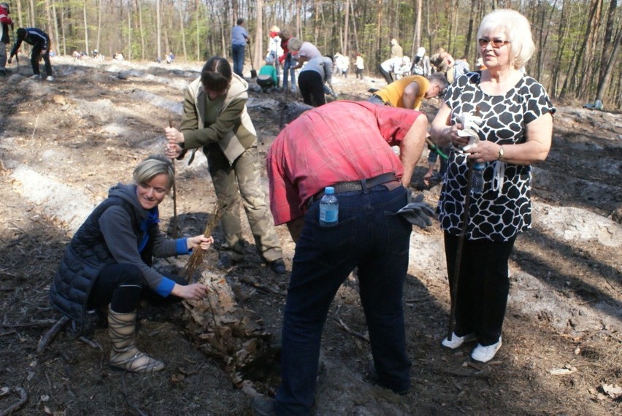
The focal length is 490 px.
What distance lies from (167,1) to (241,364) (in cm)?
5443

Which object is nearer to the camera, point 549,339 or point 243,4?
point 549,339

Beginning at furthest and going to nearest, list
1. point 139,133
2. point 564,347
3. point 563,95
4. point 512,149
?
point 563,95, point 139,133, point 564,347, point 512,149

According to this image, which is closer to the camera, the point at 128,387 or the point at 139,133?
the point at 128,387

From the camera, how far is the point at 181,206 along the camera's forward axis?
19.5 ft

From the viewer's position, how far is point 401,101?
408 centimetres

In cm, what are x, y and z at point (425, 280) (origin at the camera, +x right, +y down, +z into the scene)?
(109, 69, 460)

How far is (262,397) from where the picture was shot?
8.77ft

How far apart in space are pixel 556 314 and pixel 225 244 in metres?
2.91

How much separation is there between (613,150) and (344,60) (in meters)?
15.6

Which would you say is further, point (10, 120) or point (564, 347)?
point (10, 120)

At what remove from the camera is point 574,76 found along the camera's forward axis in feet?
85.2

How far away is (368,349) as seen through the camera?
3406 millimetres

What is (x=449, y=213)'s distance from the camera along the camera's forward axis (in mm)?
3133

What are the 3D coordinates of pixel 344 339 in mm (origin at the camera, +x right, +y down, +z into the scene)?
(247, 954, 3531)

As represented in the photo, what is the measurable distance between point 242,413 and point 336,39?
43443mm

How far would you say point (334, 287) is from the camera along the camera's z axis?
2.39 meters

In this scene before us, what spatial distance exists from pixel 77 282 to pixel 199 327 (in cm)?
85

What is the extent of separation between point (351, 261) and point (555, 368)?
78.2 inches

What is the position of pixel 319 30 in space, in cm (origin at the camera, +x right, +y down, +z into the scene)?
(73, -1554, 4241)

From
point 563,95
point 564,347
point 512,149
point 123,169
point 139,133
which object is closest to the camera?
point 512,149

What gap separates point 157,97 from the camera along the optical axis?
448 inches

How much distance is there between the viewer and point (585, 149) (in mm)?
10102
